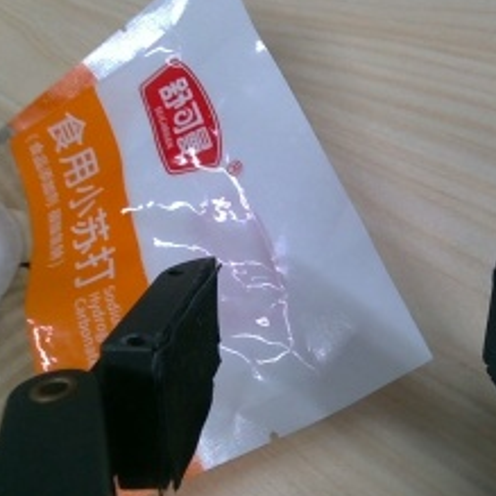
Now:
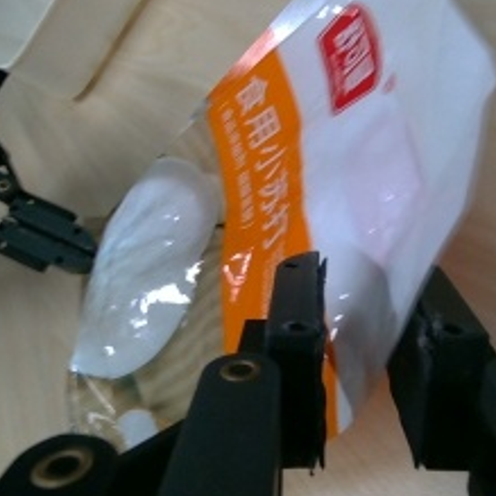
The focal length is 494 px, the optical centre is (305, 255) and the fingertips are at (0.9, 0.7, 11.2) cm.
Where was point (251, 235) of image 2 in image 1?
[61, 275]
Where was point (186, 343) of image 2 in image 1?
out of view
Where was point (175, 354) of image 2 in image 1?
out of view
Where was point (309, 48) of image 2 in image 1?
[131, 94]
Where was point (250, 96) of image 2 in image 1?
[64, 133]
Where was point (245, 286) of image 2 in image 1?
[59, 330]
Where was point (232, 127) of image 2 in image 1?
[42, 163]
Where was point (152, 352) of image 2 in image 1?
out of view
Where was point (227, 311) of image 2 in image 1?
[38, 357]
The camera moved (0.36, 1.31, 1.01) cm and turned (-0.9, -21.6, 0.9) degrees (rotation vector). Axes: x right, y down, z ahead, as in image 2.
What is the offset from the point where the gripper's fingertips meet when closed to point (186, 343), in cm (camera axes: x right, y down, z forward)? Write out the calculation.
Match in image 1: out of view, so can't triangulate
Estimated depth: about 15.5 cm
Right of the camera = (x - centre x) * depth / focal length = (186 - 305) * 15.5 / 494 = -3.7 cm
Down from the camera = (y - centre y) * depth / focal length = (343 - 255) * 15.5 / 494 = 2.8 cm
From the fingertips = (right, down, depth) - fingertips = (-3.7, 2.8, 15.5) - (0.9, 0.7, 11.2) = (-4.6, 2.1, 4.3) cm
If I closed now, would that point be between the fingertips? no
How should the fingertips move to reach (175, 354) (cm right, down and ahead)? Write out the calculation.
Match in image 1: out of view, so can't triangulate
Estimated depth: about 15.7 cm
Right of the camera = (x - centre x) * depth / focal length = (175 - 305) * 15.7 / 494 = -4.1 cm
Down from the camera = (y - centre y) * depth / focal length = (354 - 255) * 15.7 / 494 = 3.1 cm
From the fingertips = (right, down, depth) - fingertips = (-4.1, 3.1, 15.7) - (0.9, 0.7, 11.2) = (-5.0, 2.4, 4.5) cm
If I closed now, would that point be between the fingertips? no
